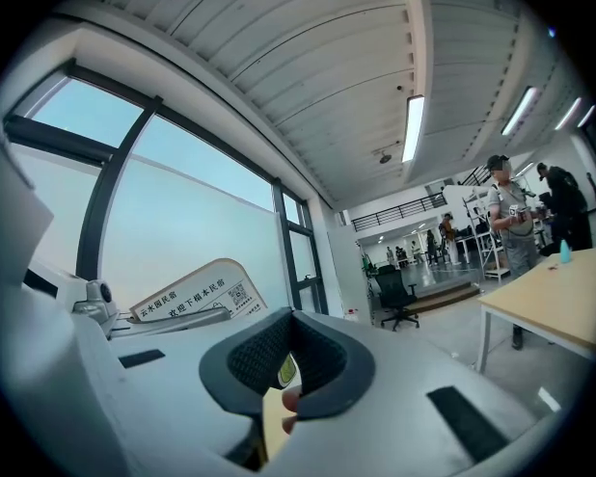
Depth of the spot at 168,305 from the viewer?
around 9.9 centimeters
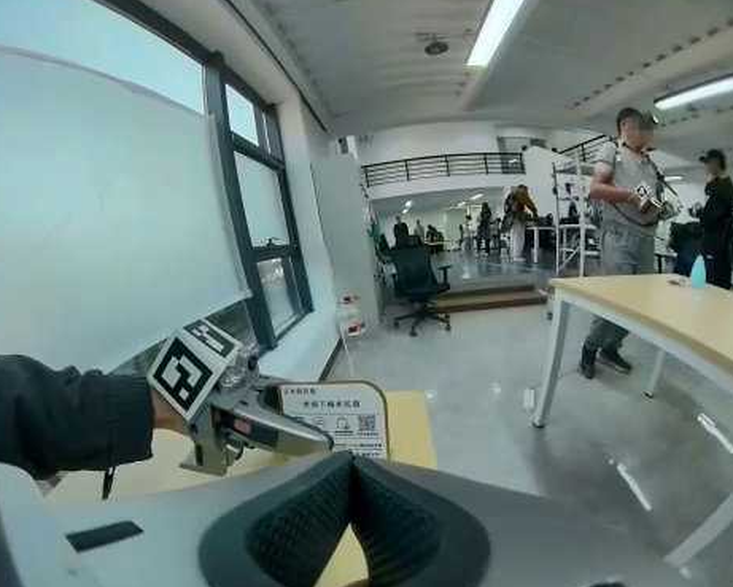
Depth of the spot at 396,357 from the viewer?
around 200.7 centimeters
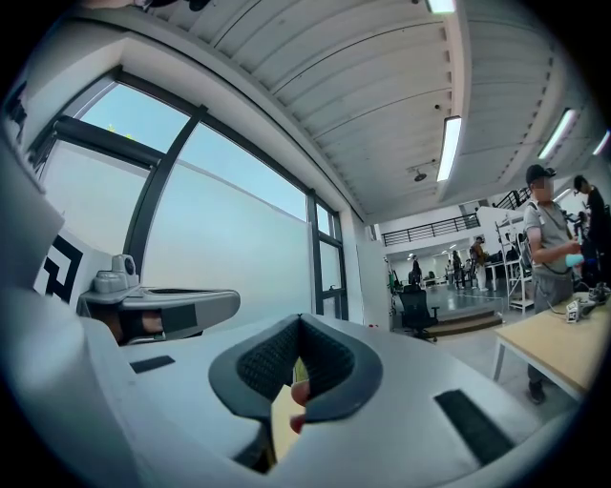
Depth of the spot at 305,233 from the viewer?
around 186.2 centimeters
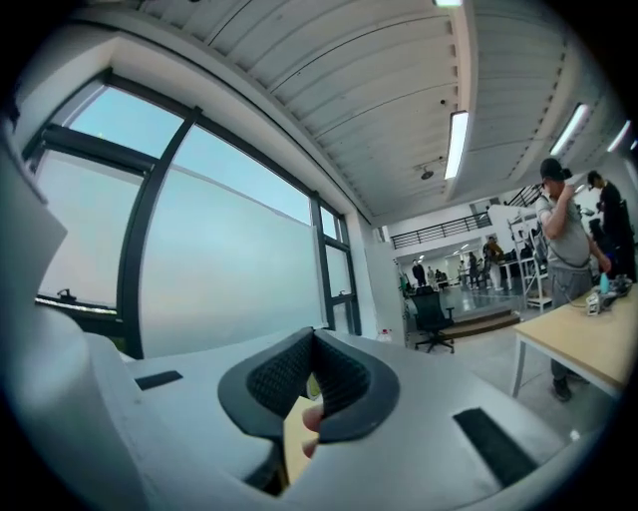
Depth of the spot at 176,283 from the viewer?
around 64.3 centimeters
